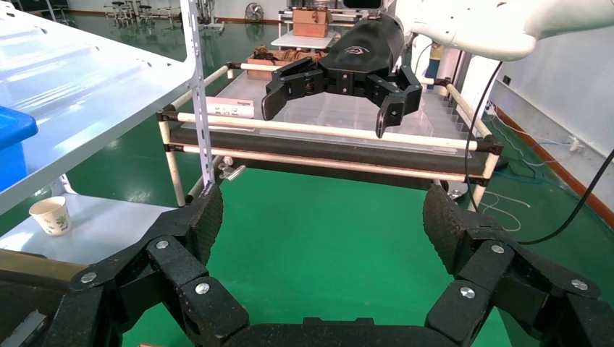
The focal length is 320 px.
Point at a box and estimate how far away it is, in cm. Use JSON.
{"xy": [310, 19], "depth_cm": 297.1}
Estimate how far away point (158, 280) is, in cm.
10.3
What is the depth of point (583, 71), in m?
2.318
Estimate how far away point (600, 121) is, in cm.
213.6
